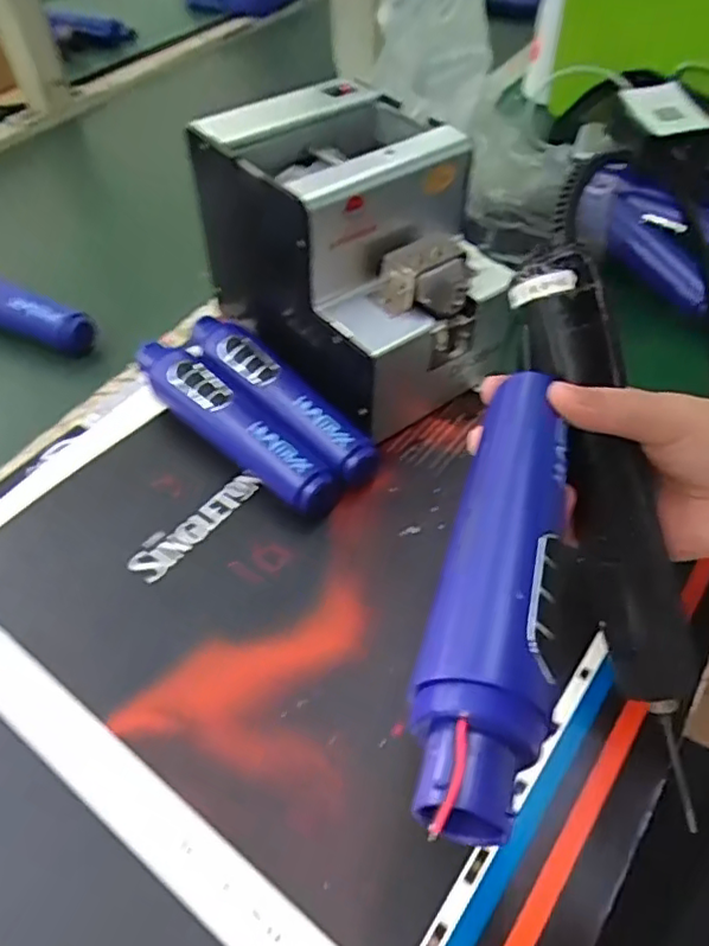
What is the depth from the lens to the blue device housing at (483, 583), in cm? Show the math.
Edges: (546, 376), (454, 838)
True span across the view ≈ 15.2 cm
Span in pixels = √((546 − 454)² + (838 − 376)²) = 471 px
Focal length ≈ 660 px
Depth = focal length × true span / span in pixels = 660 × 15.2 / 471 = 21.3 cm
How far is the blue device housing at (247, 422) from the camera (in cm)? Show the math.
Edges: (141, 347), (332, 509)
True span across the view ≈ 15.8 cm
Span in pixels = √((332 − 141)² + (509 − 347)²) = 250 px
Depth = focal length × true span / span in pixels = 660 × 15.8 / 250 = 41.7 cm
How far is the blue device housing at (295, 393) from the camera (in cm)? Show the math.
Edges: (198, 319), (372, 475)
True span across the view ≈ 15.4 cm
Span in pixels = √((372 − 198)² + (475 − 319)²) = 234 px
Depth = focal length × true span / span in pixels = 660 × 15.4 / 234 = 43.4 cm
